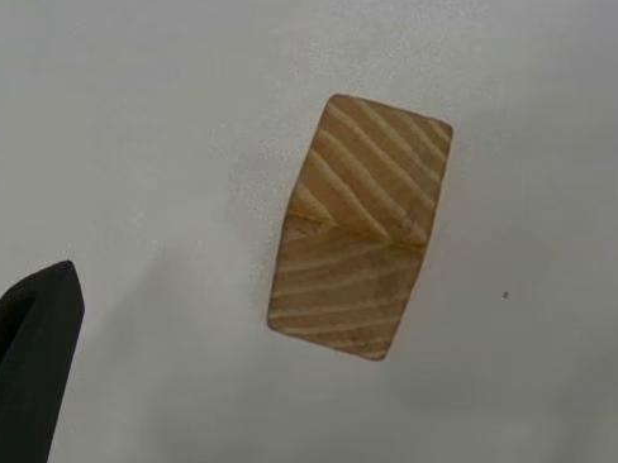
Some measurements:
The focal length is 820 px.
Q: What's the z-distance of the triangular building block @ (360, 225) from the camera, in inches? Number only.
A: 5.4
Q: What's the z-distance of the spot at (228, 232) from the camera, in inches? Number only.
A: 6.4
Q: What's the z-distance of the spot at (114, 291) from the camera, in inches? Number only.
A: 6.5
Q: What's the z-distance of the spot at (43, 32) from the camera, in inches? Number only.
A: 6.5
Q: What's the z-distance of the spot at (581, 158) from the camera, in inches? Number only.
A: 6.2
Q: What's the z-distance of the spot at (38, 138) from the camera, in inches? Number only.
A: 6.5
